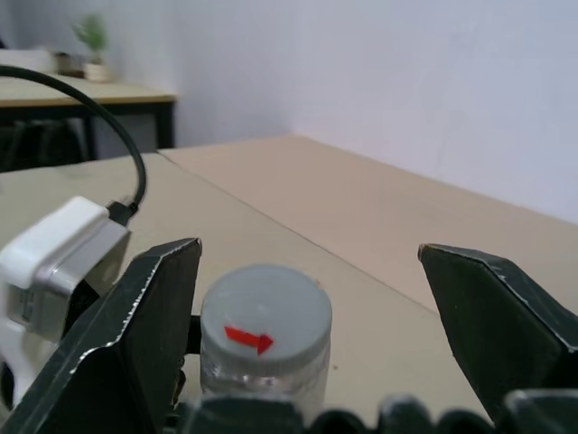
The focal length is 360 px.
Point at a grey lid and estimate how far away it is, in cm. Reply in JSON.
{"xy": [267, 302], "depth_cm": 13.8}
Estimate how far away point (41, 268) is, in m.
0.121
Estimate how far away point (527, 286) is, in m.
0.068
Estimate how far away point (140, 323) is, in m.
0.062
